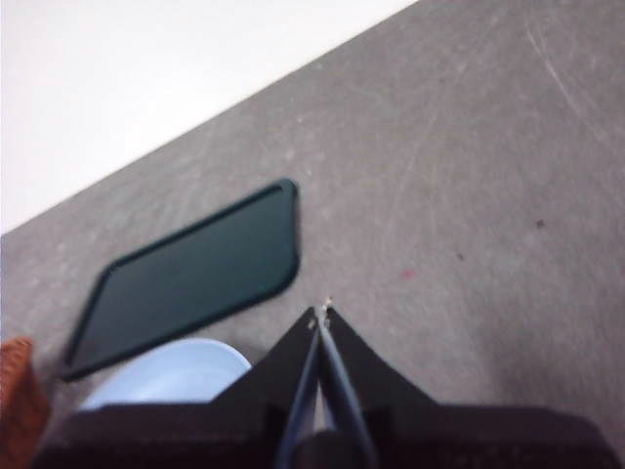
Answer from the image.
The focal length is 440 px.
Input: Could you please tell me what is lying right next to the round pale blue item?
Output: A dark green rectangular tray
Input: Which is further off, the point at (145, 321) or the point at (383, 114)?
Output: the point at (383, 114)
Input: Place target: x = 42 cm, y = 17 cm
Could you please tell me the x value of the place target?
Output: The x value of the place target is 42 cm.
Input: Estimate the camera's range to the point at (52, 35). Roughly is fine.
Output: around 0.70 m
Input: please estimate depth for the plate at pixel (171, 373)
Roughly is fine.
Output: around 0.34 m
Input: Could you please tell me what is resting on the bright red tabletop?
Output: The tabletop is actually grey, and it has a tray and a round pale blue item on it.
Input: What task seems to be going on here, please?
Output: Unclear; possibly tabletop pick-and-place
